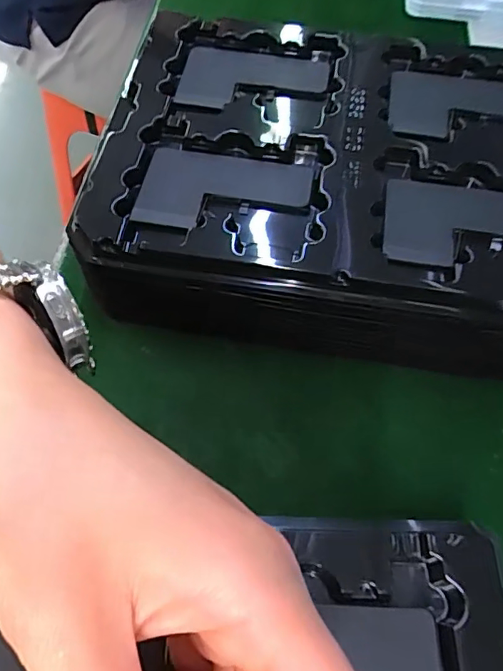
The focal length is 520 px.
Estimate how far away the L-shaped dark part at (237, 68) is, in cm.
34.3
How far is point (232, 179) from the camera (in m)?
0.292
